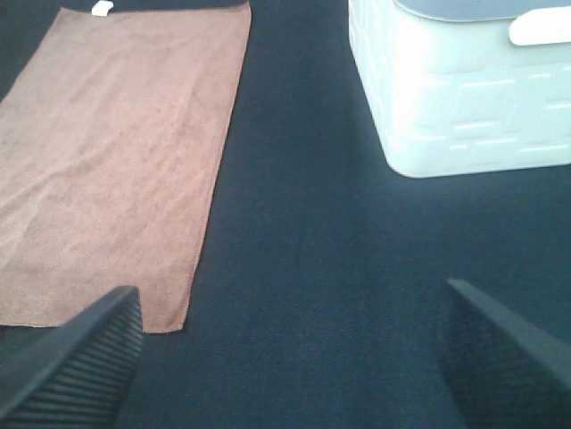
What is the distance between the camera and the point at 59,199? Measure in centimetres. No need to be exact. About 47 centimetres.
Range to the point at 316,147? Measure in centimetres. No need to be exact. The point at 316,147 sits about 51 centimetres away.
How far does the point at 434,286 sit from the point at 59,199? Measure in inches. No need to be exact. Straight line: 15 inches.
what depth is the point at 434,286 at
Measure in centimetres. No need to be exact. 39 centimetres from the camera.
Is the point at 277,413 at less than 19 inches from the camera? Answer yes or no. yes
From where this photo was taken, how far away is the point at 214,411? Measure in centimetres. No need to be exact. About 34 centimetres.
